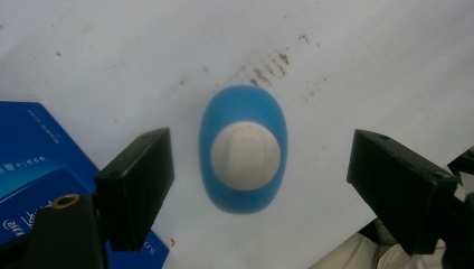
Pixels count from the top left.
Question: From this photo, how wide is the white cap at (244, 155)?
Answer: ~31 mm

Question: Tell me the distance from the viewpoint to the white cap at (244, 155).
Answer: ~105 mm

